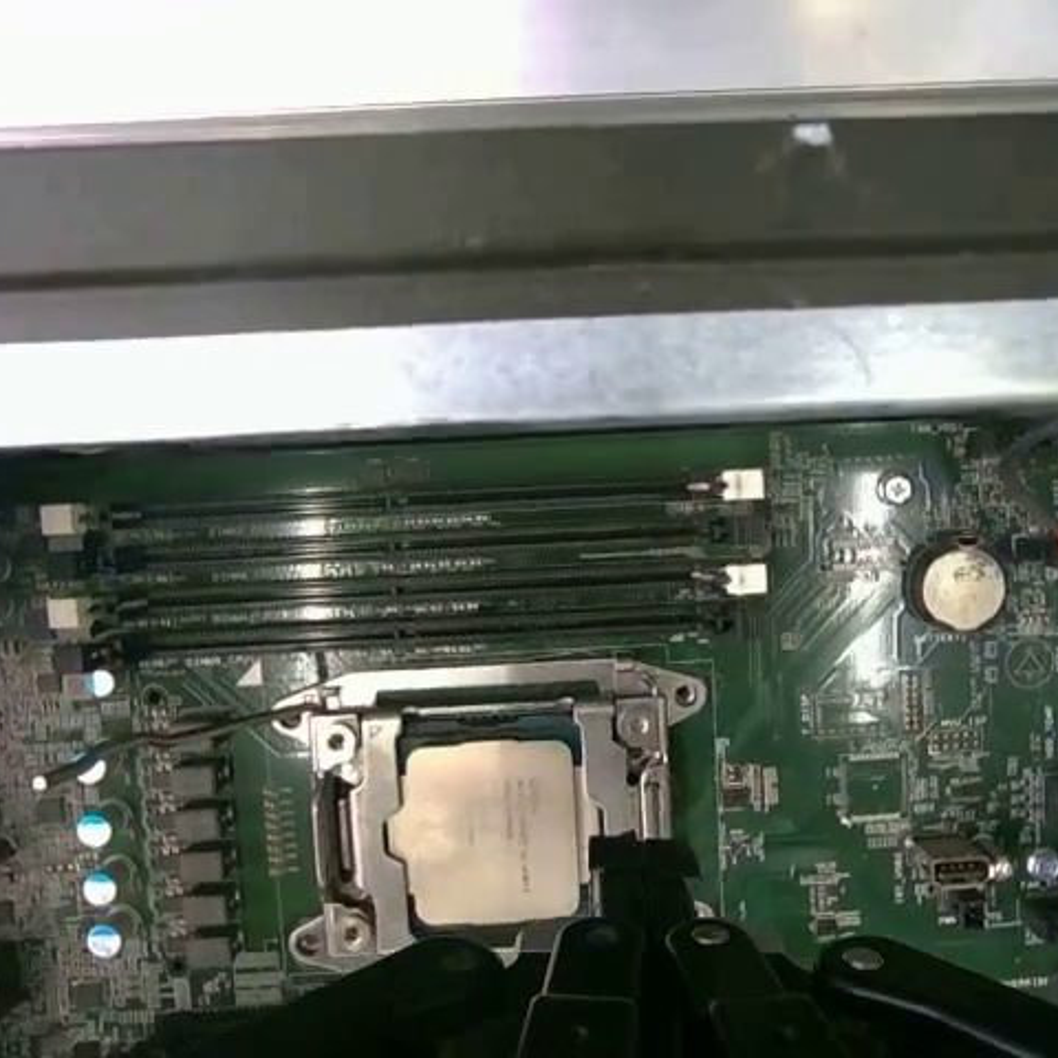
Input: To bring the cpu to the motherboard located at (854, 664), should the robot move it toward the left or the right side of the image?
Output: right
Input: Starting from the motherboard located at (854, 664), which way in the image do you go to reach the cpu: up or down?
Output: down
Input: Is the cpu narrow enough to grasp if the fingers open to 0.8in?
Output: nope
